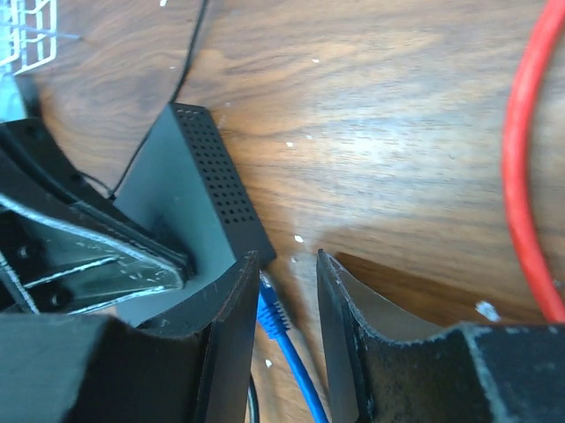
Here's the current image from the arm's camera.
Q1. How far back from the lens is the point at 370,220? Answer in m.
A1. Roughly 0.138 m.

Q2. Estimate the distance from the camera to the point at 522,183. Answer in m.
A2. Roughly 0.097 m.

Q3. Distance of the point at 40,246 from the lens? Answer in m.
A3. Roughly 0.178 m.

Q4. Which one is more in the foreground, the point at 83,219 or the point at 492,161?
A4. The point at 492,161.

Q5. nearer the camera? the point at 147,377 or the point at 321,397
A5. The point at 147,377.

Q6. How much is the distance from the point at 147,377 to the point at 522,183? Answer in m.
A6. Roughly 0.103 m.

